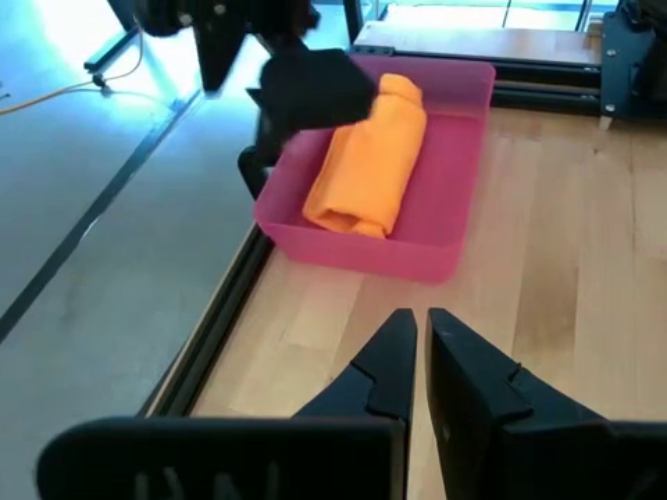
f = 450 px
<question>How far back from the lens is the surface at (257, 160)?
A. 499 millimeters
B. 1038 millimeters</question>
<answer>A</answer>
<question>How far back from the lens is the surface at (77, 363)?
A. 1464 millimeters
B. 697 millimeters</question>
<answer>A</answer>
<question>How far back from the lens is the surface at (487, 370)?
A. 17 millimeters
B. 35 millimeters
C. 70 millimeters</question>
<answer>C</answer>
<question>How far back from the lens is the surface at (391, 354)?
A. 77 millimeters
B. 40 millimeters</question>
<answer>A</answer>
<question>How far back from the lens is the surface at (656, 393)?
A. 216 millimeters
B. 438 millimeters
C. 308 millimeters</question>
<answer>C</answer>
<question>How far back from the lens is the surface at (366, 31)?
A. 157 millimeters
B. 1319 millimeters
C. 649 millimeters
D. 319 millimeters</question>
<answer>C</answer>
